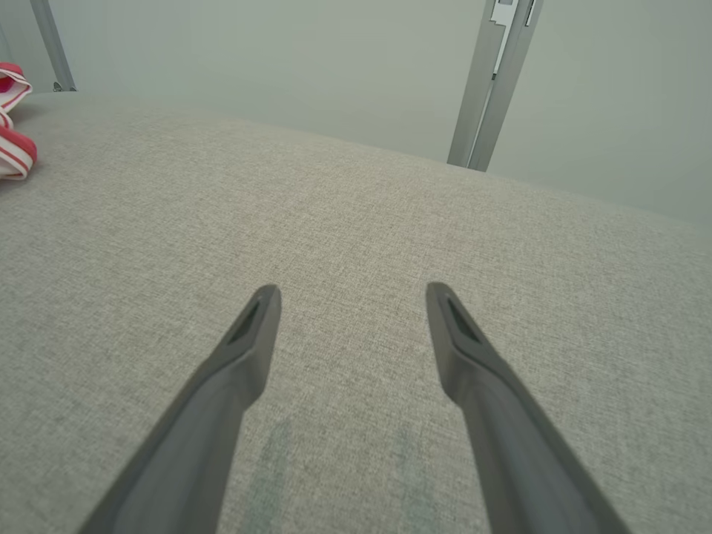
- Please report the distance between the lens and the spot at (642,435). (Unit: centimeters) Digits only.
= 15.0
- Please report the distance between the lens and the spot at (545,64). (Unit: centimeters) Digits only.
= 46.7
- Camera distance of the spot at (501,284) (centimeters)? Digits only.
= 21.0
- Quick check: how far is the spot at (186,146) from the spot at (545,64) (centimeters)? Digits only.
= 44.8
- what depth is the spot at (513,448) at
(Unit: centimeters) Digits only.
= 6.6
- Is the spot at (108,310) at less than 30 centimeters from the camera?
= yes
